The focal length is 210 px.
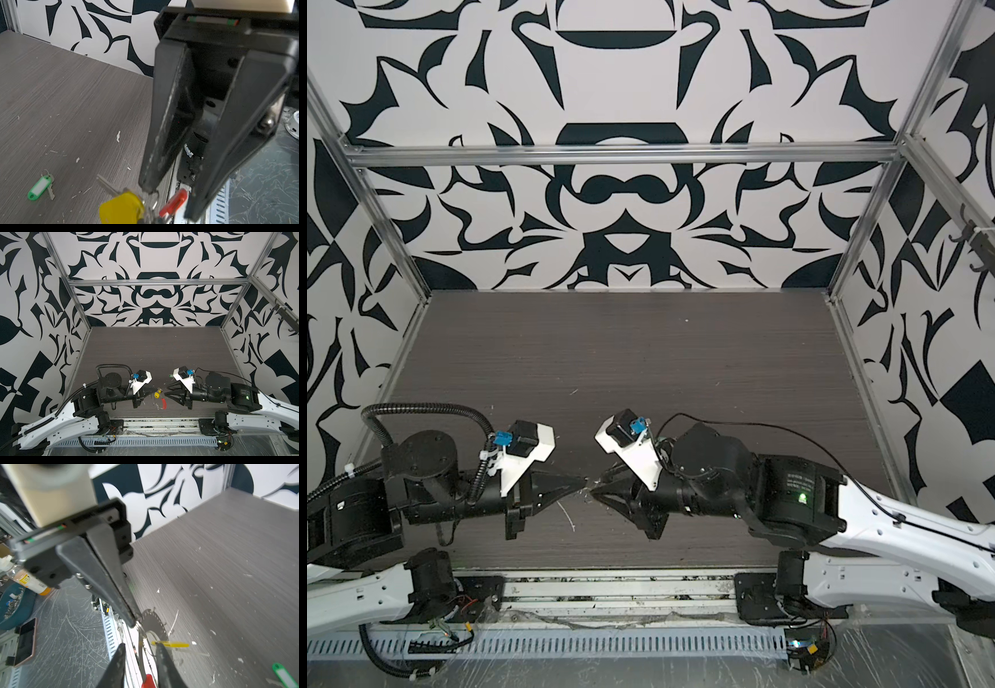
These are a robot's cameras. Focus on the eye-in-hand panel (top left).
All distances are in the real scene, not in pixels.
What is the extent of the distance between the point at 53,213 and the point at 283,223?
0.461 m

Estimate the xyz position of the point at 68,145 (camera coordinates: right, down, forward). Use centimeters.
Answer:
(-18.5, 7.2, 48.4)

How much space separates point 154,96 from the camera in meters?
0.119

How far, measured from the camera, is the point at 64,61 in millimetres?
710

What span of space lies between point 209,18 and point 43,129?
0.486 metres

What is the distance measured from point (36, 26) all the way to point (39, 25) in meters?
0.015

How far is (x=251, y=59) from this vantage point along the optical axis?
99mm

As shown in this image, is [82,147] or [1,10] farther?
[1,10]

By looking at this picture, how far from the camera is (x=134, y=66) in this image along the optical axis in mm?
805

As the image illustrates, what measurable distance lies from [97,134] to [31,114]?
174mm

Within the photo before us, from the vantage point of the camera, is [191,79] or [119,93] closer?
[191,79]

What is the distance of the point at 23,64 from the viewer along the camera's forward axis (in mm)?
662

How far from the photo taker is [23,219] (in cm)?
36.5

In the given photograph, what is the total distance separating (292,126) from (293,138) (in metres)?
0.034

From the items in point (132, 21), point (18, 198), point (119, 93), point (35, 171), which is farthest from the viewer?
point (132, 21)

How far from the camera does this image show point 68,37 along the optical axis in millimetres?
812

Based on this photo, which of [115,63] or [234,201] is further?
[115,63]

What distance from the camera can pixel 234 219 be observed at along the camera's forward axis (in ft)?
1.404

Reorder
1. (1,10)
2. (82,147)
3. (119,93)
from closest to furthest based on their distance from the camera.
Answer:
(82,147), (119,93), (1,10)

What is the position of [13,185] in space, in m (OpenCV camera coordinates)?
(-0.261, 0.132, 0.400)

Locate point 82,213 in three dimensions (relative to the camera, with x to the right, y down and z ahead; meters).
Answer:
(-0.123, 0.176, 0.388)

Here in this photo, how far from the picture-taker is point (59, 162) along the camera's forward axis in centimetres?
45.1

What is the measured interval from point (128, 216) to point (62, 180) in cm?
36.2
